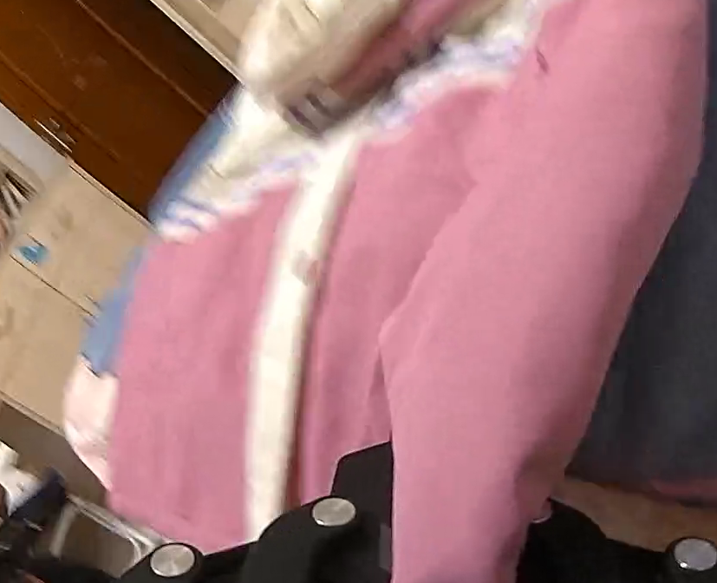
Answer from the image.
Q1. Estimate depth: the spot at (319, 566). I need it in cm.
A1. 7.2

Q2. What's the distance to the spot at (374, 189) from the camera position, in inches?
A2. 10.6

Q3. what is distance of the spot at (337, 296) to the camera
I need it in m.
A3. 0.262

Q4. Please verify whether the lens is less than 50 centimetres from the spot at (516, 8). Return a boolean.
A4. true

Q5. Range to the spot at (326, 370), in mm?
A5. 251

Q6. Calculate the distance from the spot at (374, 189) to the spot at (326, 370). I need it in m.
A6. 0.093

